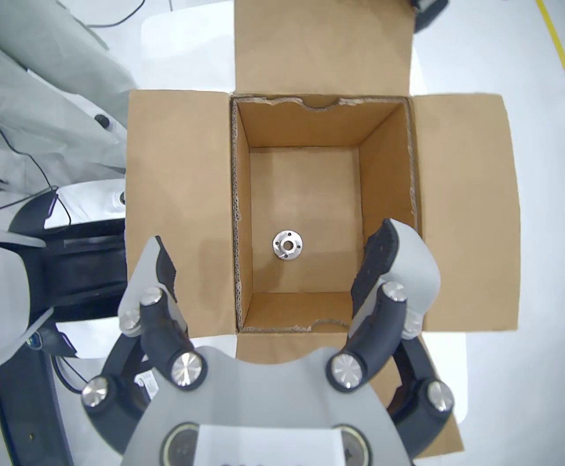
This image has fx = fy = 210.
> Judging by the image, how wide do you think the metal flanged bushing at column 287, row 243 is in mm? Just the number.
57
